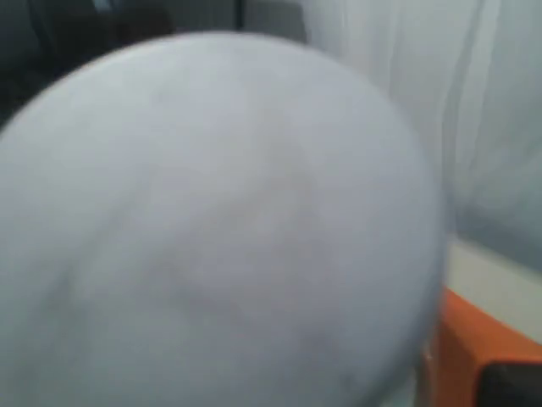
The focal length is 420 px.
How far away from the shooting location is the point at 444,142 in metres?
0.64

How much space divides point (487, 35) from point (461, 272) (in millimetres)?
297

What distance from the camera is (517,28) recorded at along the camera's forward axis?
19.51 inches

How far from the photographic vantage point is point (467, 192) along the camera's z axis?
648mm

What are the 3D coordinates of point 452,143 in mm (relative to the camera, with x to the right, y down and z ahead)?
(274, -63, 630)

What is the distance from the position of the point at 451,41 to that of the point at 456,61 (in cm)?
2.7

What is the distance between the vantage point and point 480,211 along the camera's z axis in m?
0.65

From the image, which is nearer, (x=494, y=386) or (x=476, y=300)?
(x=494, y=386)

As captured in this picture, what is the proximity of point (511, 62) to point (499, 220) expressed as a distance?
0.775ft

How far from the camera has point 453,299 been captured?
0.318 feet

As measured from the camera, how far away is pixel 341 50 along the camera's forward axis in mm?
713

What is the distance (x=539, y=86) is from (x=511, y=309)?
0.871 feet

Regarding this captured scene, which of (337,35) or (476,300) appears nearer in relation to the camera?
(476,300)

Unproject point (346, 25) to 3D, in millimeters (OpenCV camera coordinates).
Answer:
(125, -261, 683)

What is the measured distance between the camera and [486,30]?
523 millimetres

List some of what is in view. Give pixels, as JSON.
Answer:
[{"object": "bottle", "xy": [211, 229]}]

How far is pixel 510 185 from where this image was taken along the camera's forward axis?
592 mm

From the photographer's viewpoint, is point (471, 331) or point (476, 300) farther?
point (476, 300)
